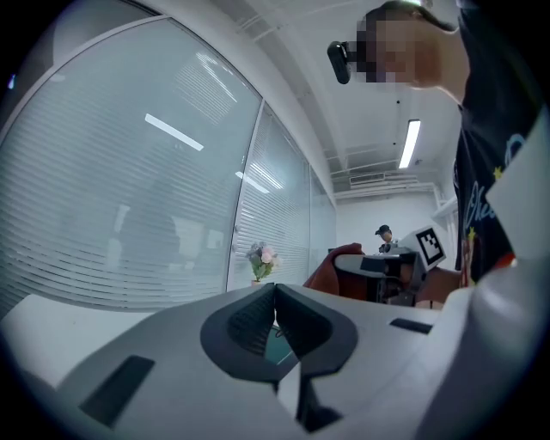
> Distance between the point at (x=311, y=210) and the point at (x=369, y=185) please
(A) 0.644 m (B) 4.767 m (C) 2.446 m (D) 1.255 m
C
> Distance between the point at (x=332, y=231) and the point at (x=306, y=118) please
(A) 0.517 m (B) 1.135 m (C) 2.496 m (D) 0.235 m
C
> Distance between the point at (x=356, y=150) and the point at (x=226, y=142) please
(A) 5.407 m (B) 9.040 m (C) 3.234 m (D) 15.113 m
C
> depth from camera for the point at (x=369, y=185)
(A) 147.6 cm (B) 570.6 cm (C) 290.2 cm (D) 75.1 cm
C
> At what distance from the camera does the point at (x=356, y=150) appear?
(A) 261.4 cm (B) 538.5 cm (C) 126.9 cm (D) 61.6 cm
A
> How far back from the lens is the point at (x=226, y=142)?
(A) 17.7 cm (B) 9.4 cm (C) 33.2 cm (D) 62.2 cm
D
